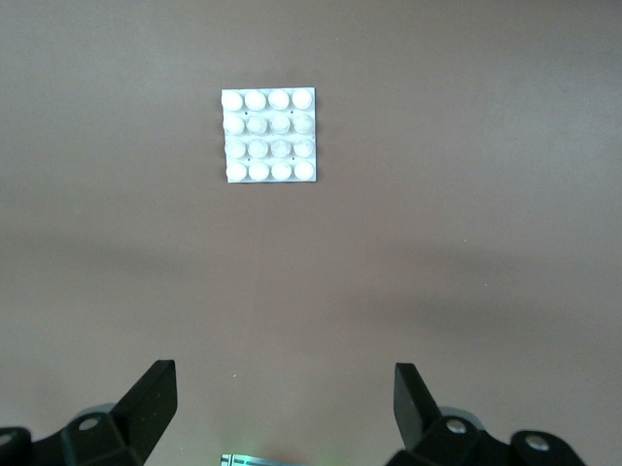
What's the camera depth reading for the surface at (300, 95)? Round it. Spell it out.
Fifty-one centimetres.
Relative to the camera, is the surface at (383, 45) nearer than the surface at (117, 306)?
Yes.
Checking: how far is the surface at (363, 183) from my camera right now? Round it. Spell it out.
Fifty-four centimetres.
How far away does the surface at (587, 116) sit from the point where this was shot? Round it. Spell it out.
Fifty-one centimetres.
